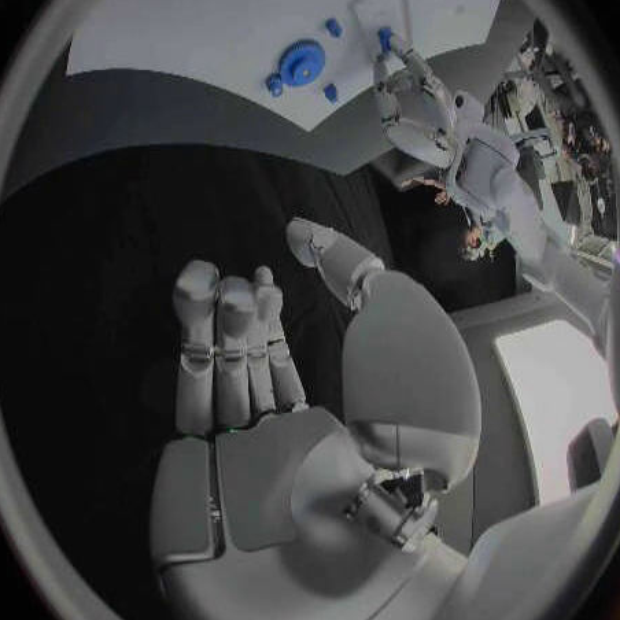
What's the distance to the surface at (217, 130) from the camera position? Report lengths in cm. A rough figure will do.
~21 centimetres
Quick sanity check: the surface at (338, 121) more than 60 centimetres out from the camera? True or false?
False
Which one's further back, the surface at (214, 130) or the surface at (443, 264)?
The surface at (443, 264)
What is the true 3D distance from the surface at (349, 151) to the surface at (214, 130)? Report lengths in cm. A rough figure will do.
~44 centimetres
